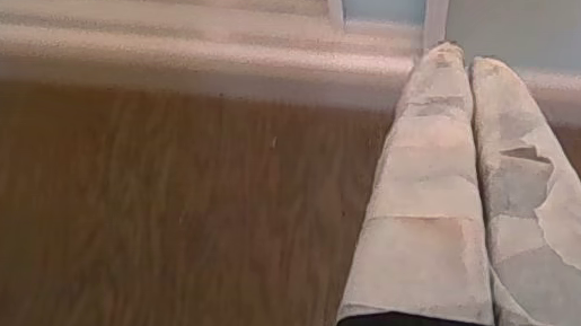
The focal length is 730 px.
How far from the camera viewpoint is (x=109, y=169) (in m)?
0.779

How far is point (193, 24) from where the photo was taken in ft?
2.470

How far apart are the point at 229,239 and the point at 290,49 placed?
198mm

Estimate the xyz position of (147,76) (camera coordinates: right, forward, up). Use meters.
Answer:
(-0.146, 0.788, 0.092)

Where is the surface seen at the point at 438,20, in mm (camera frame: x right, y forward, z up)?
(131, 623, 125)

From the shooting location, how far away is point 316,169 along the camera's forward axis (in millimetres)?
752

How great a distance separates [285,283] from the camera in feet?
2.344

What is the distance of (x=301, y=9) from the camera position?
745 millimetres

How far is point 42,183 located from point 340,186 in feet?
0.990

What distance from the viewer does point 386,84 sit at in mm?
721

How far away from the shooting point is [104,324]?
72.2cm

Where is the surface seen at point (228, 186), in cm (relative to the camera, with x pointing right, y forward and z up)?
(-5.9, 75.8, -2.3)

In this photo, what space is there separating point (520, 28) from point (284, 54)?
0.778 ft

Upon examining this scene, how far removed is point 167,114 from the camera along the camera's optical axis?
79.6 cm

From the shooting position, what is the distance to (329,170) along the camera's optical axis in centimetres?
75.1
